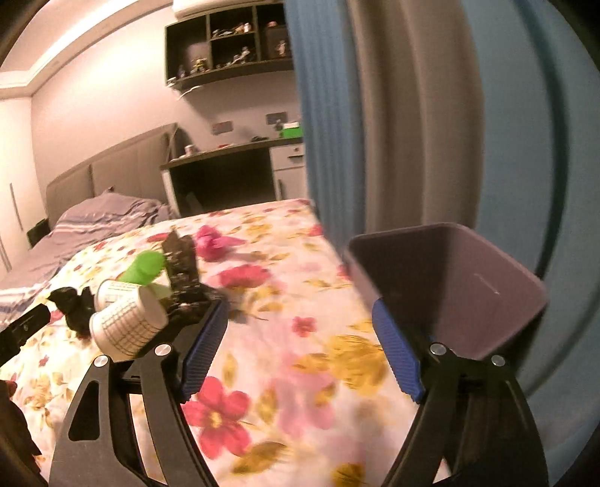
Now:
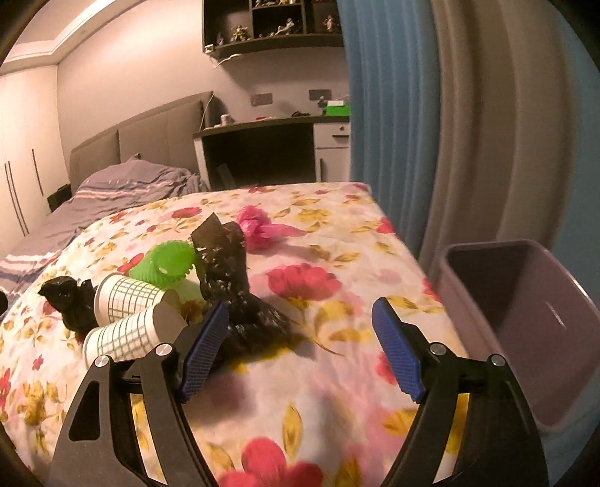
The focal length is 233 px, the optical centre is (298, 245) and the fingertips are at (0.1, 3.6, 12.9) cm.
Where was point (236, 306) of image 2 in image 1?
[190, 290]
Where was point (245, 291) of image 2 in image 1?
[197, 279]
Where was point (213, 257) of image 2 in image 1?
[176, 258]
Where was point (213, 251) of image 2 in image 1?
[175, 254]
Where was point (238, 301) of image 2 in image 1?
[191, 286]
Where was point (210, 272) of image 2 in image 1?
[174, 268]
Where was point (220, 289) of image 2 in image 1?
[181, 279]
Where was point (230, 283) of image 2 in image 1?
[187, 275]
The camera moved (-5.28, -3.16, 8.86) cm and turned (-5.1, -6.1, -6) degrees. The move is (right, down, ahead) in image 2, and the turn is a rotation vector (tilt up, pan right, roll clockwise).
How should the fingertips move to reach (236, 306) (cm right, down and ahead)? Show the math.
In image 1: (190, 290)
Lens distortion: small
Without the rotation = (190, 290) rotated by (5.1, 6.1, 6) degrees = (217, 258)
Shift in y = 258 − 306 = -48 px
Pixels from centre = 258 − 245 = 13 px
Depth = (focal length × move down − pixels from centre × move ahead) ÷ shift = (233 × (-3.16) − 13 × 8.86) ÷ (-48) = (-736.28 − 115.18) ÷ (-48) = -851.46 ÷ (-48) = 17.7 cm
Right of the camera ≈ -5.0 cm
Down from the camera ≈ 4.9 cm
Offset = (right, down, depth) − fingertips = (-5.0, 4.9, 17.7) − (0.1, 3.6, 12.9) = (-5.1, 1.3, 4.8) cm
Is that point where the fingertips would close? no
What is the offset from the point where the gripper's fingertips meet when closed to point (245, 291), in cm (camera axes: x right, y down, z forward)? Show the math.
In image 1: (197, 279)
Lens distortion: small
Without the rotation = (197, 279) rotated by (5.1, 6.1, 6) degrees = (224, 248)
Shift in y = 248 − 291 = -43 px
Pixels from centre = 248 − 245 = 3 px
Depth = (focal length × move down − pixels from centre × move ahead) ÷ shift = (233 × (-3.16) − 3 × 8.86) ÷ (-43) = (-736.28 − 26.58) ÷ (-43) = -762.86 ÷ (-43) = 17.7 cm
Right of the camera ≈ -4.2 cm
Down from the camera ≈ 3.6 cm
Offset = (right, down, depth) − fingertips = (-4.2, 3.6, 17.7) − (0.1, 3.6, 12.9) = (-4.3, 0.0, 4.8) cm
Is that point where the fingertips would close? no
